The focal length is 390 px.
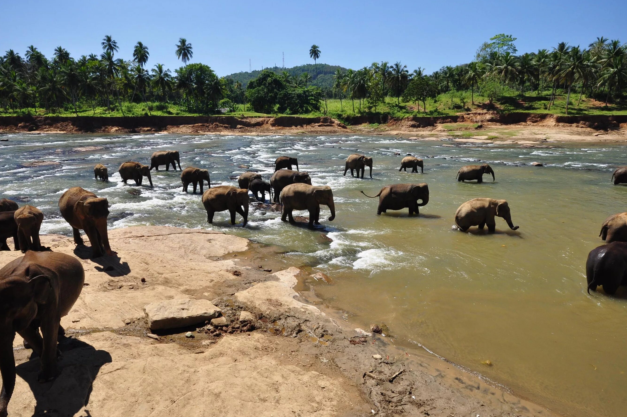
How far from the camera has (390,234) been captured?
12516 mm

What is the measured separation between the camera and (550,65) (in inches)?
2571

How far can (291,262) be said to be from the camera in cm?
998

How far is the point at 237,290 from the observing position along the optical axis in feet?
25.9

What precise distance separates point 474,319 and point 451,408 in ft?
8.98

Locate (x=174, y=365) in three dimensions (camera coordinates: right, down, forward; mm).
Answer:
(-1761, 1992, 4951)

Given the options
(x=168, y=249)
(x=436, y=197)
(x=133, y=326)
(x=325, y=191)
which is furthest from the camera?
(x=436, y=197)

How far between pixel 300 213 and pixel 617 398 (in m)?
11.4

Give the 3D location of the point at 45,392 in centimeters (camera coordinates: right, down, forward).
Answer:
(-287, 196, 418)

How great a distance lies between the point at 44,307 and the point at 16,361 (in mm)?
1249

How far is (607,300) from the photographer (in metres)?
7.84

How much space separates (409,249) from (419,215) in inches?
169

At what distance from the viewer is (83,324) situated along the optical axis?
5.87 m

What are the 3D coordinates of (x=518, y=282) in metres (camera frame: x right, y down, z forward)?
(4.65, 1.68, 8.83)

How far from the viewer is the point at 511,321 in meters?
7.12

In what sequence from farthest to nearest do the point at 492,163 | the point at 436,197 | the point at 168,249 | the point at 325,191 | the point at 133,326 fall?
the point at 492,163 > the point at 436,197 > the point at 325,191 > the point at 168,249 > the point at 133,326

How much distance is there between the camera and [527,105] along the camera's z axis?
64.1 metres

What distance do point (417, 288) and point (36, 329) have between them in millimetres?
6717

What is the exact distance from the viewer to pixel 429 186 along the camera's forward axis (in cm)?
2217

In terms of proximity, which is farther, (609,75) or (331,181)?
(609,75)

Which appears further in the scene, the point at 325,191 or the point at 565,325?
the point at 325,191

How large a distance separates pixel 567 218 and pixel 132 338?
14.8m
